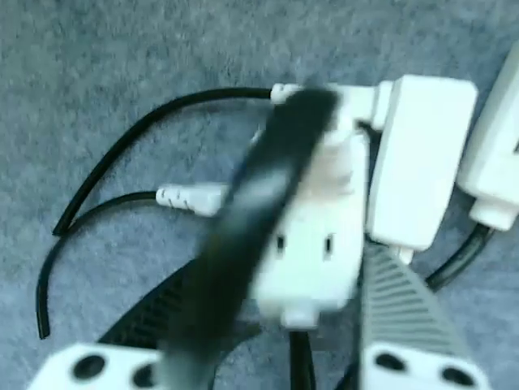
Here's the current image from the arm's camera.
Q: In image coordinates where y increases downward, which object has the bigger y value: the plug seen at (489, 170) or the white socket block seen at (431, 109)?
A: the plug
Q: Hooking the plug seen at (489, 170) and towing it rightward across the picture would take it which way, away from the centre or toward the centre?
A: away from the centre
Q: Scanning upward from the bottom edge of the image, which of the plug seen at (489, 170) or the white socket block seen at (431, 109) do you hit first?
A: the plug
